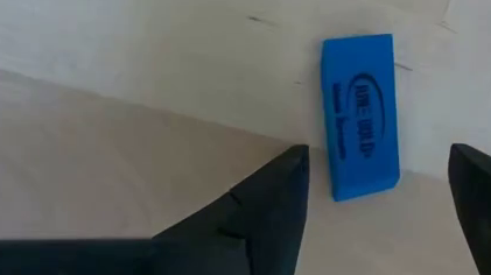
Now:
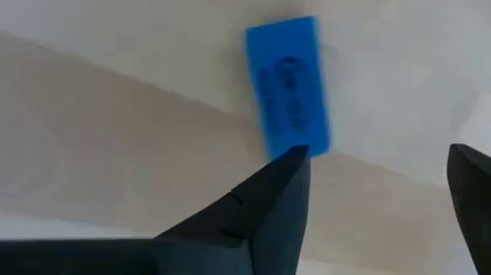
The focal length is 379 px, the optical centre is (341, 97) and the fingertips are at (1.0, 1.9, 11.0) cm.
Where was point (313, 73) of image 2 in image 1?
[387, 92]
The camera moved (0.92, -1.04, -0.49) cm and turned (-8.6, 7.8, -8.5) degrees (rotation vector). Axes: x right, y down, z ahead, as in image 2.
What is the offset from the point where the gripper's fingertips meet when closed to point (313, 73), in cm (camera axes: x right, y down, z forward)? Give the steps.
Match in image 1: (387, 92)
Lens distortion: small
Without the rotation = (387, 92) rotated by (8.6, -7.8, 8.5) degrees = (340, 38)
Disparity in y = 38 - 73 = -35 px
Pixels from centre = 38 - 97 = -59 px
Depth = (focal length * move down - pixels from centre * move ahead) / disparity = (379 * (-1.04) - (-59) * (-0.49)) / (-35) = (-394.16 - 28.91) / (-35) = -423.07 / (-35) = 12.1 cm
Right of the camera = (x - centre x) * depth / focal length = (313 - 341) * 12.1 / 379 = -0.9 cm
Down from the camera = (y - centre y) * depth / focal length = (73 - 97) * 12.1 / 379 = -0.8 cm
Offset = (right, down, depth) - fingertips = (-0.9, -0.8, 12.1) - (1.0, 1.9, 11.0) = (-1.9, -2.7, 1.1) cm
Would the fingertips close on that exact spot? no
